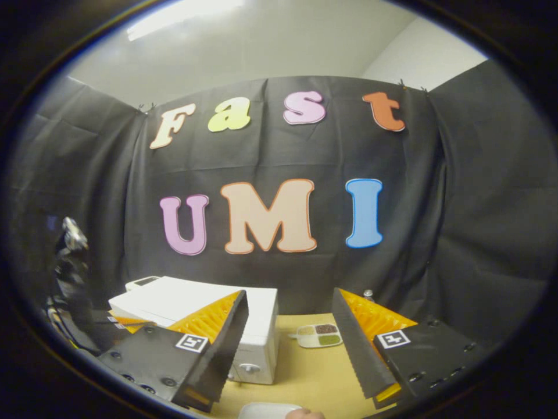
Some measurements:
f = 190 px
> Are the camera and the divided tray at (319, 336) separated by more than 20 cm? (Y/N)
Y
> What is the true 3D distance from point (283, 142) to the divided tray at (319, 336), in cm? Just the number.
84.5
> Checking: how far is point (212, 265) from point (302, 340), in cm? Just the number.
49.2
